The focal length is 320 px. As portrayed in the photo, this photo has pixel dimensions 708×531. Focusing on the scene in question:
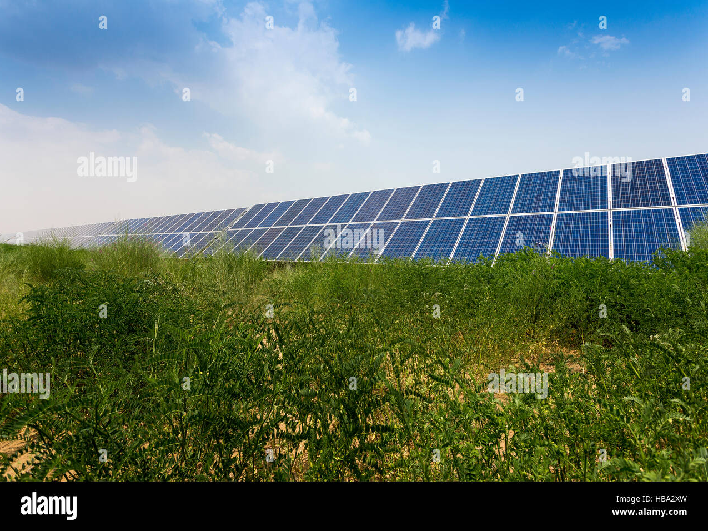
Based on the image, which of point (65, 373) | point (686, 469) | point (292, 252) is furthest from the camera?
point (292, 252)

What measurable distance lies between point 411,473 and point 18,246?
18.8 meters

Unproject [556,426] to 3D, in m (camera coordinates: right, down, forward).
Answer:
(1.42, 1.13, 2.26)

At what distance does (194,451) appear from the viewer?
2.13 m

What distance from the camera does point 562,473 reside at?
2131 millimetres

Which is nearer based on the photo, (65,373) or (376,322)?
(65,373)

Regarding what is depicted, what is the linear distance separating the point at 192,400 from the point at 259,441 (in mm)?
507

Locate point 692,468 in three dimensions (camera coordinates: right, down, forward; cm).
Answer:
(144, 86, 137)

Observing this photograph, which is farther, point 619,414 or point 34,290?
point 34,290

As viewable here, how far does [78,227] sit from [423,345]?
3697 cm

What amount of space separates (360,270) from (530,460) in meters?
6.61

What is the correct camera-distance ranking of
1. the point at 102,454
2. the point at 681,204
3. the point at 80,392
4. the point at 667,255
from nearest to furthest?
1. the point at 102,454
2. the point at 80,392
3. the point at 667,255
4. the point at 681,204

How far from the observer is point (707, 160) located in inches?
375

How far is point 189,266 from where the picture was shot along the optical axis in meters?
8.93

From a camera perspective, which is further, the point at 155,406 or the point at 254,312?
the point at 254,312

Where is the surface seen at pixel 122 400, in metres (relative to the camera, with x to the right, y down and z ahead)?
(-1.70, 1.00, 2.38)

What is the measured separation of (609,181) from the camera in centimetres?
1038

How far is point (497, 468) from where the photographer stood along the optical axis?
6.59 feet

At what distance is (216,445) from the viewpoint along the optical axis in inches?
82.2

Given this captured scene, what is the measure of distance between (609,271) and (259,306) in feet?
19.1

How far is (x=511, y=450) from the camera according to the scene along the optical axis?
201 cm

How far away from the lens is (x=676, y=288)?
13.1 ft

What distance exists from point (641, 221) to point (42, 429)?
1166 cm
